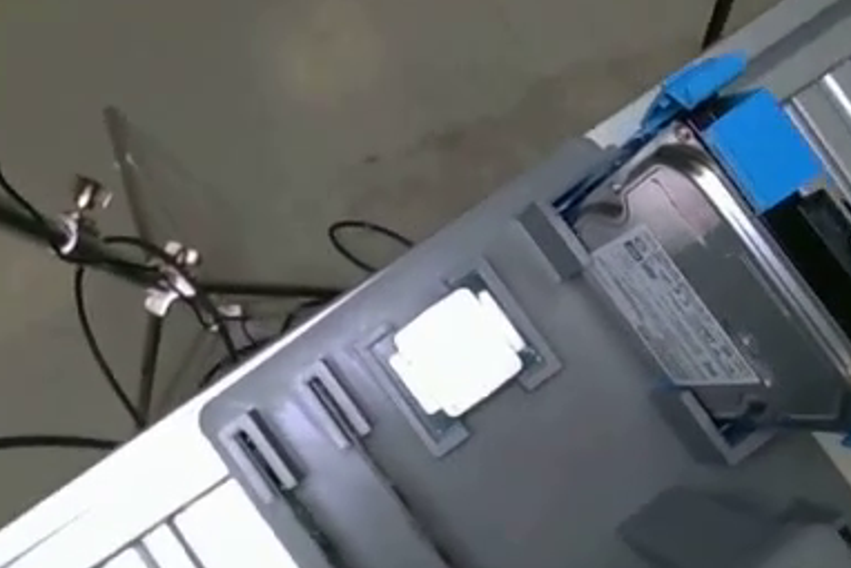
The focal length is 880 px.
A tight bounding box around the long groove must grow to also include the hard drive. Which side edge has to be pushed outward, the left or right one? right
When pixel columns are numbered from the right, which object has the smaller column index, the long groove or the hard drive? the hard drive
Which half of the photo should I crop off to keep the part of the grey tray near (584, 522), left or right? left
Starting at the camera, which would the arm touch after the longer straight move, the processor chip near (457, 350) or the hard drive? the processor chip
